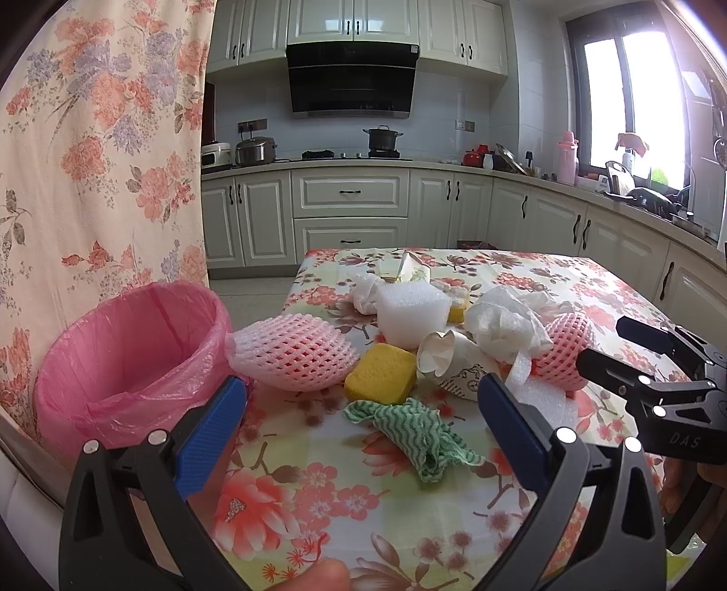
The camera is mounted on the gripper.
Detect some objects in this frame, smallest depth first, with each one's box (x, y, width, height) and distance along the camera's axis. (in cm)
green striped cloth: [344, 398, 141, 85]; 17.7 cm
white foam block: [513, 376, 65, 54]; 18.9 cm
pink foam fruit net: [226, 314, 133, 77]; 21.6 cm
pink foam fruit net: [533, 313, 61, 79]; 21.8 cm
crumpled white tissue: [464, 285, 89, 79]; 22.5 cm
yellow sponge: [344, 343, 73, 61]; 23.8 cm
white foam block: [377, 281, 74, 69]; 27.9 cm
yellow sponge: [448, 300, 21, 24]; 34.4 cm
crumpled white tissue: [349, 273, 36, 42]; 35.6 cm
pink thermos bottle: [557, 131, 21, 54]; 124.3 cm
black range hood: [286, 41, 133, 77]; 153.7 cm
silver rice cooker: [236, 136, 41, 31]; 159.1 cm
silver rice cooker: [201, 143, 32, 31]; 163.1 cm
black cooking pot: [363, 125, 40, 25]; 169.0 cm

